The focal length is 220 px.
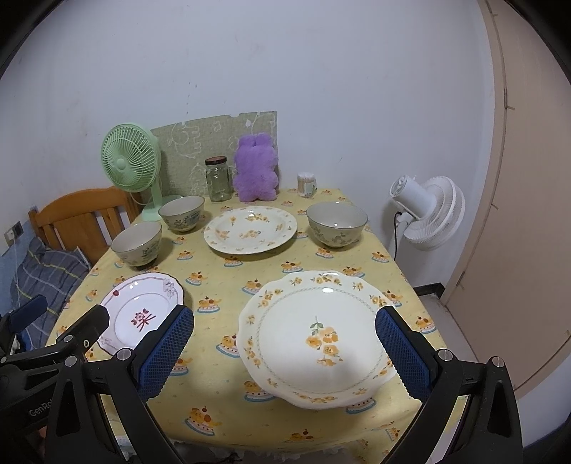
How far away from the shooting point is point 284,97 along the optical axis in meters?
0.599

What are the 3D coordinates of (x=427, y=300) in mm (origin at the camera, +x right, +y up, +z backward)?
(923, -361, -1171)

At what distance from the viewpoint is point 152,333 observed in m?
0.076

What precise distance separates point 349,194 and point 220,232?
1.748ft

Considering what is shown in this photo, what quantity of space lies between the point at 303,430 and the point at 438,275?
134.4cm

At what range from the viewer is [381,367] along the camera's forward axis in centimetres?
21.2

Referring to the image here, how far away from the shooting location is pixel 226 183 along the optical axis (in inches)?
26.29

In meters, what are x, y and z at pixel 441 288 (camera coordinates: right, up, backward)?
(1.034, -0.289, -1.150)

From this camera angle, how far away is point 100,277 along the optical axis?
375 mm

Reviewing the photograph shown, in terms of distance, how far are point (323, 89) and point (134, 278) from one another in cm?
74.7

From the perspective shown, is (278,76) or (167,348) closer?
(167,348)

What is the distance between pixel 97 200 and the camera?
67.8cm

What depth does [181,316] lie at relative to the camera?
0.093 meters

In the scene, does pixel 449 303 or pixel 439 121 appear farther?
pixel 449 303

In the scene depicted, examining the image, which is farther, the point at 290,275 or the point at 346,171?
the point at 346,171

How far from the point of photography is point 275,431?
171 millimetres

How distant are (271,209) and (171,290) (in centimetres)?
31.6

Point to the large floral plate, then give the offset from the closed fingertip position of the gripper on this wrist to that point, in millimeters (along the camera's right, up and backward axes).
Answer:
(318, 336), offset (44, -85, -145)
